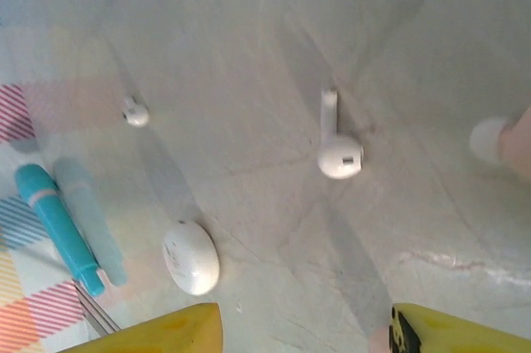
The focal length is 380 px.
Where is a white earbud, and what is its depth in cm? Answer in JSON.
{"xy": [135, 114], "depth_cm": 25.1}
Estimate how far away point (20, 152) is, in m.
0.61
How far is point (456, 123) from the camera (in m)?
0.11
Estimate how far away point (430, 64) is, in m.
0.11
